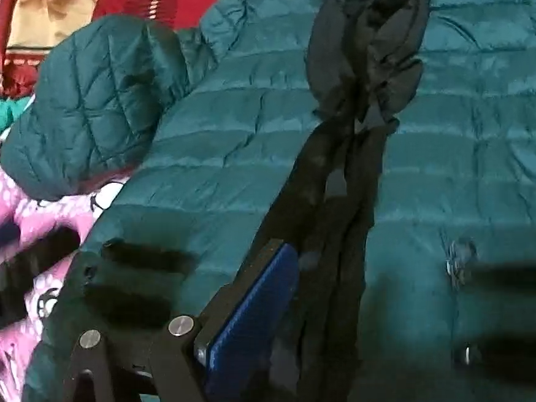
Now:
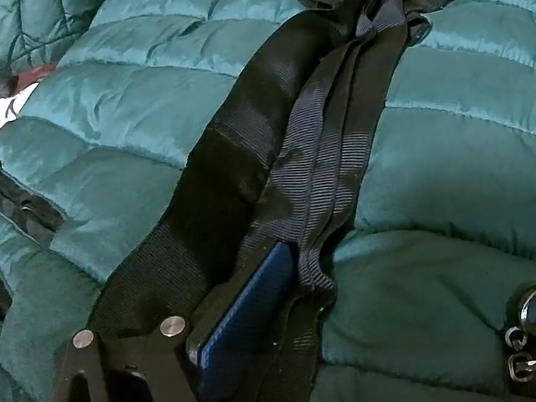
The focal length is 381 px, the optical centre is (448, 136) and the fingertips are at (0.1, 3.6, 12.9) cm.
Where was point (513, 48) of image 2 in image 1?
[450, 126]
